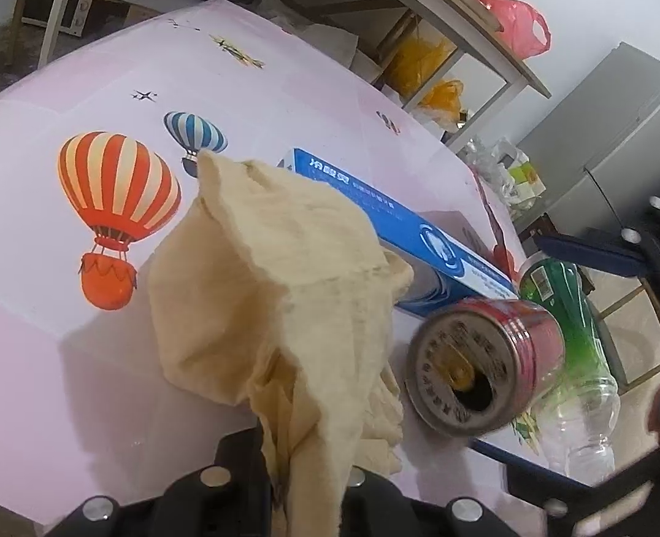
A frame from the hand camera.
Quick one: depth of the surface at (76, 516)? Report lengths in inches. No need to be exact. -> about 2 in
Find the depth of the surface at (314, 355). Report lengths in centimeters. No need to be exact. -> about 8 cm
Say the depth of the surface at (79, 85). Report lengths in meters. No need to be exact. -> about 0.16 m
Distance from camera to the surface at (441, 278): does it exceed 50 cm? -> no
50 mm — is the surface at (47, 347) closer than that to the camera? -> no
